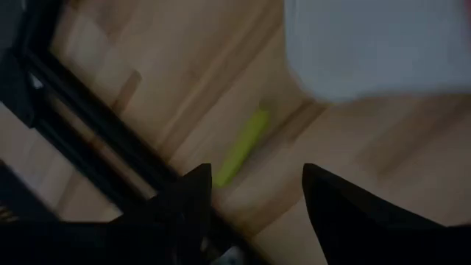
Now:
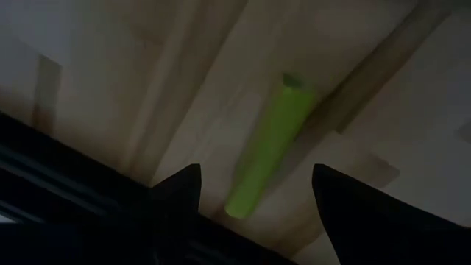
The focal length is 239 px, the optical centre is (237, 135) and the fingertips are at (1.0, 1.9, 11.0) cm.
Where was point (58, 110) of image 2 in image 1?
[128, 105]
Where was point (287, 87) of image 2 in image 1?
[259, 110]
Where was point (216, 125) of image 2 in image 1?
[220, 127]
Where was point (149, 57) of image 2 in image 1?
[190, 83]
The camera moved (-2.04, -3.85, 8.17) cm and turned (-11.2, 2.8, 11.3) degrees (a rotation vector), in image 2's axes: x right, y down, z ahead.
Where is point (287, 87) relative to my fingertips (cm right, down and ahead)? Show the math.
Same point in image 1: (259, 110)
Lens distortion: small
Corrected for the turn = (259, 110) rotated by (11.2, -2.8, -11.3) degrees = (238, 59)
Shift in x = 238 - 287 = -49 px
Pixels from centre = 238 - 237 = 1 px
Depth = (focal length × move right - pixels from centre × move ahead) / shift = (239 × (-2.04) - 1 × 8.17) / (-49) = (-487.56 - 8.17) / (-49) = -495.73 / (-49) = 10.1 cm
Right of the camera = (x - centre x) × depth / focal length = (287 - 237) × 10.1 / 239 = 2.1 cm
Down from the camera = (y - centre y) × depth / focal length = (87 - 135) × 10.1 / 239 = -2.0 cm
Offset = (right, down, depth) - fingertips = (2.1, -2.0, 10.1) - (1.0, 1.9, 11.0) = (1.1, -3.9, -0.9) cm
Between the fingers? no
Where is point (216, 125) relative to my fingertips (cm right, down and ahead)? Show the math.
Same point in image 1: (220, 127)
Lens distortion: small
Corrected for the turn = (220, 127) rotated by (11.2, -2.8, -11.3) degrees = (202, 84)
Shift in y = 84 - 125 = -41 px
Pixels from centre = 84 - 135 = -51 px
Depth = (focal length × move down - pixels from centre × move ahead) / shift = (239 × (-3.85) - (-51) × 8.17) / (-41) = (-920.15 - (-416.67)) / (-41) = -503.48 / (-41) = 12.3 cm
Right of the camera = (x - centre x) × depth / focal length = (216 - 237) × 12.3 / 239 = -1.1 cm
Down from the camera = (y - centre y) × depth / focal length = (125 - 135) × 12.3 / 239 = -0.5 cm
Offset = (right, down, depth) - fingertips = (-1.1, -0.5, 12.3) - (1.0, 1.9, 11.0) = (-2.1, -2.4, 1.3) cm
Between the fingers? no
